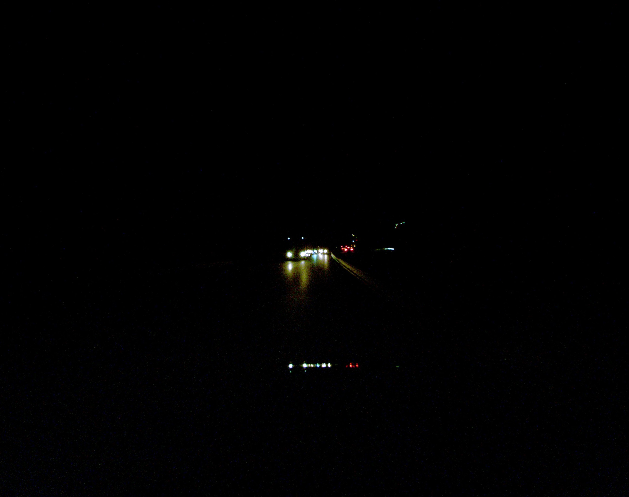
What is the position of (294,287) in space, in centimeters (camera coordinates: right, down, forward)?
(-92, 156, 946)

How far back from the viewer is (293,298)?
24.7 ft

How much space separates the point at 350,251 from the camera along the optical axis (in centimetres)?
5179

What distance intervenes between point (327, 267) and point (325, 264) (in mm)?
4037

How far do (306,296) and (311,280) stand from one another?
372 centimetres

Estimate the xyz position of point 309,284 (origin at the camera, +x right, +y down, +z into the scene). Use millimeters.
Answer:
(-273, 1522, 10179)

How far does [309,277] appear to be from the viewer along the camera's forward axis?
1238 cm

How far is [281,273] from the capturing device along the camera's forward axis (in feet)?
50.8

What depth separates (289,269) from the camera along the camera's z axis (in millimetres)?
18009

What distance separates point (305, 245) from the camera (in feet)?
103

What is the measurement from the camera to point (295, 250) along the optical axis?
1219 inches

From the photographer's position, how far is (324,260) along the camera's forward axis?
2814 cm

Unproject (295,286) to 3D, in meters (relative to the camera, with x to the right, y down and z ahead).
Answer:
(-0.88, 1.56, 9.57)

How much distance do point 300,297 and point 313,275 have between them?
19.0ft

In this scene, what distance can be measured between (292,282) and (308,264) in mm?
11632

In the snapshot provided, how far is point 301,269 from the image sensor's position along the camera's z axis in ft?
55.5
